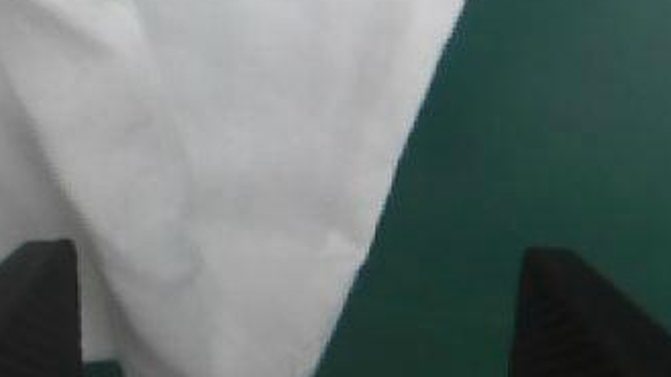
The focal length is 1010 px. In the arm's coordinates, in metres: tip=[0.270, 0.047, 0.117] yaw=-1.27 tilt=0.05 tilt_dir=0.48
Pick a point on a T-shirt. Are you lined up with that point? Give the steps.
T-shirt: pixel (229, 306)
Where the gripper would land: (296, 193)
Offset right in the picture ≈ -0.009 m
Offset up in the picture ≈ -0.017 m
Picture right, in the arm's axes = (cos(yaw), sin(yaw)) = (cos(-1.27), sin(-1.27)) = (0.296, -0.955)
Picture up, in the arm's axes = (-sin(yaw), cos(yaw)) = (0.955, 0.296)
Move = offset right × picture right + offset up × picture up = -0.009 × (0.296, -0.955) + (-0.017) × (0.955, 0.296) = (-0.019, 0.004) m
New position = tip + move = (0.270, 0.047) + (-0.019, 0.004) = (0.251, 0.051) m
Distance to move = √((-0.019)² + 0.004²) = 0.019 m
Lined up (within 0.02 m)? 0.019 < 0.02, so yes
